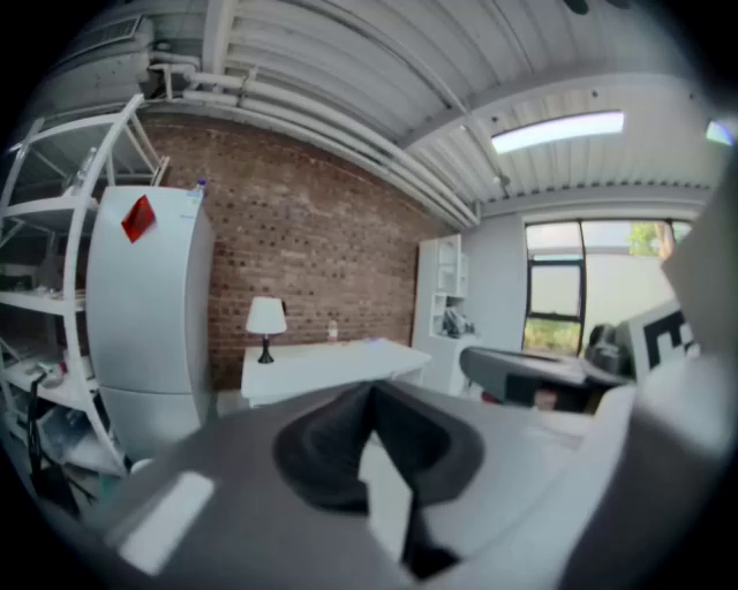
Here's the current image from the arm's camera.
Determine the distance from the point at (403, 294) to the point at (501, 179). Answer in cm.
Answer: 176.4cm
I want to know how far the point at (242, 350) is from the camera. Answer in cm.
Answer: 107.3cm
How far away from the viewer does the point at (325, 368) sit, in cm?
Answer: 89.7cm
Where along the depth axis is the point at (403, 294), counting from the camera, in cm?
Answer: 203.7cm
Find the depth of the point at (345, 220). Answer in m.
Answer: 1.539m
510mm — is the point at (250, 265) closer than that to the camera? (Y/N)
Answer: N
